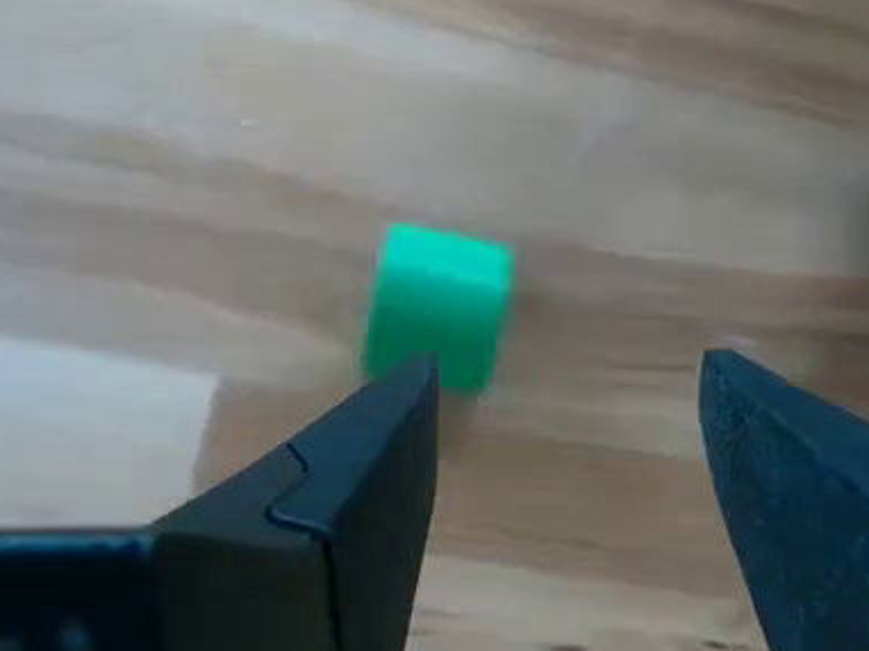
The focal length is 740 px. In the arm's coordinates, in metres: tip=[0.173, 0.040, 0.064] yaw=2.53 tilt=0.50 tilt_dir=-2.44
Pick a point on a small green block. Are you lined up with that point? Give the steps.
Small green block: pixel (440, 306)
Spot straight below the gripper: (509, 362)
Gap right in the image ≈ -0.019 m
Gap up in the image ≈ 0.013 m
Image right, in the arm's axes = (cos(yaw), sin(yaw)) = (cos(2.53), sin(2.53)) = (-0.819, 0.574)
Image up, in the arm's axes = (-sin(yaw), cos(yaw)) = (-0.574, -0.819)
Move = gap right · image right + gap up · image up = -0.019 · (-0.819, 0.574) + 0.013 · (-0.574, -0.819) = (0.008, -0.022) m
Target = tip + move = (0.173, 0.040) + (0.008, -0.022) = (0.181, 0.018) m
Distance to move = √(0.008² + (-0.022)²) = 0.023 m
Lined up (within 0.02 m)? 0.023 ≥ 0.02, so no
